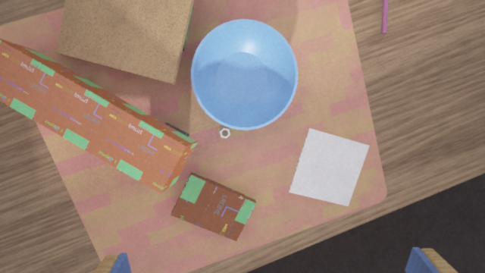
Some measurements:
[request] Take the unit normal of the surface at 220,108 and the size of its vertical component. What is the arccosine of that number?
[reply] 50 deg
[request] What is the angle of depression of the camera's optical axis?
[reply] 78 deg
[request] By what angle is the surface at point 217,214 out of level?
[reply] 0 deg
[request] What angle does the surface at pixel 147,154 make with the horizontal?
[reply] 12 deg
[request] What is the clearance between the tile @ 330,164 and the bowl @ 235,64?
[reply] 6.4 centimetres
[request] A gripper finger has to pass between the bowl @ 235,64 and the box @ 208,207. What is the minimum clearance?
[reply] 8.2 centimetres
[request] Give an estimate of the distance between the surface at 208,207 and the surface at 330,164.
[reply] 18.4 centimetres
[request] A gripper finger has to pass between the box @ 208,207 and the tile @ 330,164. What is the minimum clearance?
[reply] 5.0 centimetres
